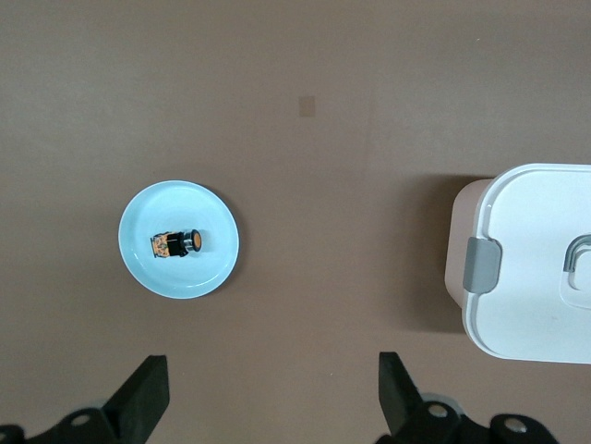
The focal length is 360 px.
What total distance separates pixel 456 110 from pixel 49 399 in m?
0.819

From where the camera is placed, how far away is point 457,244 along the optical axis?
1.652 ft

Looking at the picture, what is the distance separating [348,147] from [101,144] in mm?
377

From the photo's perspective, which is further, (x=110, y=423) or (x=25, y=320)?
(x=25, y=320)

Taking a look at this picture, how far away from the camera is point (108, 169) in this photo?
0.549 metres

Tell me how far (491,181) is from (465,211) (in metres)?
0.070

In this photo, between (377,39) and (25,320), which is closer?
(377,39)

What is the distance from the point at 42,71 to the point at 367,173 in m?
0.508

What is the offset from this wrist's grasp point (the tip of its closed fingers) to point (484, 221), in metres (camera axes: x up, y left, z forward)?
(0.067, -0.223, 0.244)

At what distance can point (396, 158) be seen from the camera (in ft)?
1.773

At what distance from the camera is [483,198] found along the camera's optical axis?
40.7 centimetres

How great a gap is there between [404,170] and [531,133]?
0.196 meters

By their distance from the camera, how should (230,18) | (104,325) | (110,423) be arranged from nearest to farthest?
(110,423), (230,18), (104,325)

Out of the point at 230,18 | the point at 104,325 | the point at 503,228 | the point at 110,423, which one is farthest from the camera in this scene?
the point at 104,325

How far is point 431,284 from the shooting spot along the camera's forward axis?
0.572m

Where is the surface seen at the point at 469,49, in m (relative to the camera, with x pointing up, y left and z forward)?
(0.256, -0.248, 0.514)

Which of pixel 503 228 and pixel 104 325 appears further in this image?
pixel 104 325

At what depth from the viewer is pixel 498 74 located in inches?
20.44

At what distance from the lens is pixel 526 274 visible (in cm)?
41.1

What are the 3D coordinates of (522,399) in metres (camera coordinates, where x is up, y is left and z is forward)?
(-0.294, -0.380, 0.603)

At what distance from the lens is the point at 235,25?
1.683 ft

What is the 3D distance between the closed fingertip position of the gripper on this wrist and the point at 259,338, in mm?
447

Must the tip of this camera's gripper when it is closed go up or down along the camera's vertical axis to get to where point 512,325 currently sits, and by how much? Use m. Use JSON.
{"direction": "down", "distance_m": 0.055}

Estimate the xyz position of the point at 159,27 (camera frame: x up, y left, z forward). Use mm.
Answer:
(288, 202, 515)

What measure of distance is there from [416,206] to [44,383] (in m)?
0.688

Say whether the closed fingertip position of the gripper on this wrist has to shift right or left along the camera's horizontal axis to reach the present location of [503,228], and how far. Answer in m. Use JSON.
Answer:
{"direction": "right", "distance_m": 0.244}

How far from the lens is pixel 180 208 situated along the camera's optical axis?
0.554m
